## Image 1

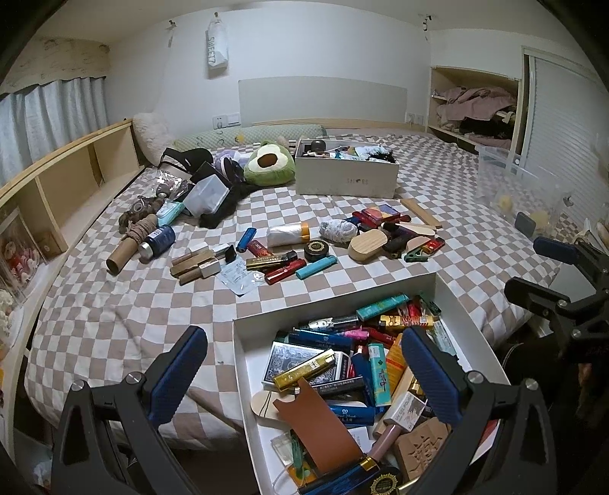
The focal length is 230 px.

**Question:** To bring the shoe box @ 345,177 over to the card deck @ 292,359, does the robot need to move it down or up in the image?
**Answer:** down

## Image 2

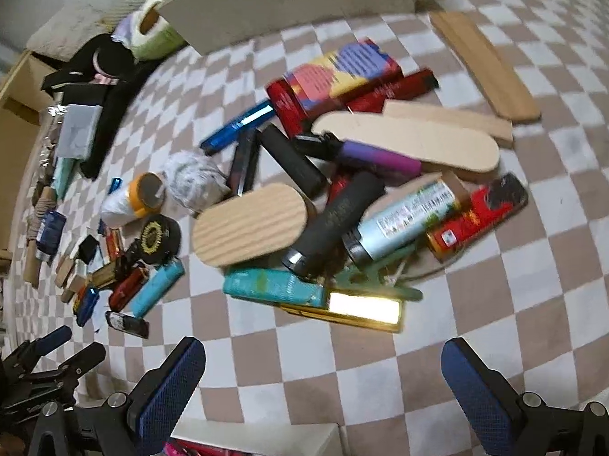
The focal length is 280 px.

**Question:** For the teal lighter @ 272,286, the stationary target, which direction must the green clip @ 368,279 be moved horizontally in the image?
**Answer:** left

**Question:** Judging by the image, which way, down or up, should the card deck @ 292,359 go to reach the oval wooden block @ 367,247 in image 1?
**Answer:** up

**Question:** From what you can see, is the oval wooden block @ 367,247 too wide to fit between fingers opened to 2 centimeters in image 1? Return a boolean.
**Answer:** true

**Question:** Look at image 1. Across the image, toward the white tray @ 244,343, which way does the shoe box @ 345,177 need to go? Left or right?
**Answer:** left

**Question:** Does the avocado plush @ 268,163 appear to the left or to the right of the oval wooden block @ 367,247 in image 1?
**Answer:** left

